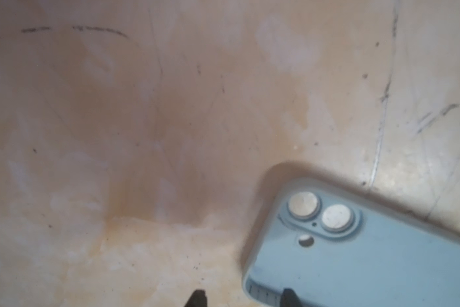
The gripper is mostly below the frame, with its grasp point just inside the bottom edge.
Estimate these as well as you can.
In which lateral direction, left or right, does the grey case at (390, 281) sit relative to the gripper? right
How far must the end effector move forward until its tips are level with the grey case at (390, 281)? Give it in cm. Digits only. 2.2
